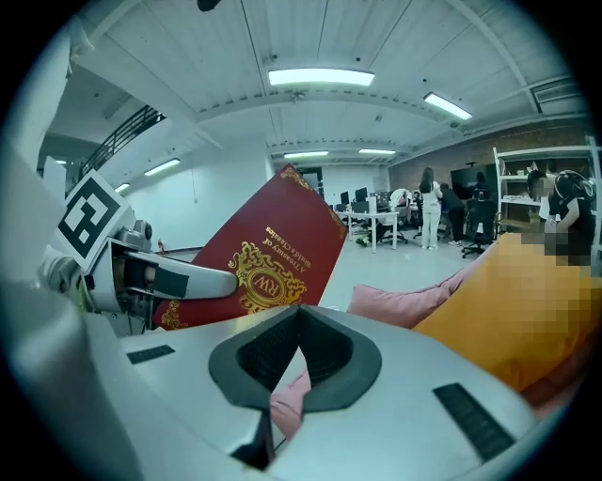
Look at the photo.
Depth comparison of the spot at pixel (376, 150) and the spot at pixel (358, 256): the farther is the spot at pixel (376, 150).
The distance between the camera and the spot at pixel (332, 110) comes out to 2.19 m.
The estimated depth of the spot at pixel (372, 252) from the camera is 2.57 m.
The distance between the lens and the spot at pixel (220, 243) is 0.13 m.
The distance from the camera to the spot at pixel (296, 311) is 0.10 m.
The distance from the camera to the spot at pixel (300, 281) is 0.16 m.
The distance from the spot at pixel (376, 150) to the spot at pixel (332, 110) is 2.08 m.
